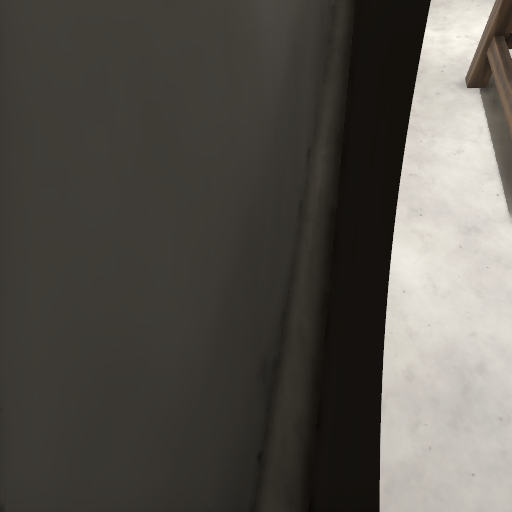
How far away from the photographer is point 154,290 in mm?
196

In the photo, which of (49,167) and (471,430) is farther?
(471,430)

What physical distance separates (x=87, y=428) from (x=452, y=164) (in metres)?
1.142

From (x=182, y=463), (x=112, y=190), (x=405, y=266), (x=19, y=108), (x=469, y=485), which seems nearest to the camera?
(x=19, y=108)

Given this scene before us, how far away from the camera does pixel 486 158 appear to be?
1.009 m

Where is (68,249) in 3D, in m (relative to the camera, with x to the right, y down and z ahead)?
(-0.071, -0.002, 0.129)

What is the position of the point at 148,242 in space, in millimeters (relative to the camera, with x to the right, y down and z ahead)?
(-58, -7, 185)

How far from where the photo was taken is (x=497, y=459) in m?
0.622

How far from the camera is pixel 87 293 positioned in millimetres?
141

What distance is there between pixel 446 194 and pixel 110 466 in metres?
1.034

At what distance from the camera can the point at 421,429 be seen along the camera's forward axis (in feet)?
2.176

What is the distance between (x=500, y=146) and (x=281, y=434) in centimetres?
103.1

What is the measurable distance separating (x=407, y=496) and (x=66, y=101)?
0.769m

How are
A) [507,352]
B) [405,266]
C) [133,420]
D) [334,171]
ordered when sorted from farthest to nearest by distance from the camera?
[334,171]
[405,266]
[507,352]
[133,420]

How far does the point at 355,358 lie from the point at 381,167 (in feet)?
0.058

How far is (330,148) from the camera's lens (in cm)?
112.0

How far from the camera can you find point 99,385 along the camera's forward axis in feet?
0.508

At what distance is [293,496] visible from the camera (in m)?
0.633

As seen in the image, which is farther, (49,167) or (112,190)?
(112,190)

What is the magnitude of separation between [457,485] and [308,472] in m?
0.264

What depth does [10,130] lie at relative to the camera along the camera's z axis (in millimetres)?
102

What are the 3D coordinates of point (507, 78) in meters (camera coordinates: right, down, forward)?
(0.688, -0.485, 0.931)

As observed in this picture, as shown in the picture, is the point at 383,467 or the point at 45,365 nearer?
the point at 45,365
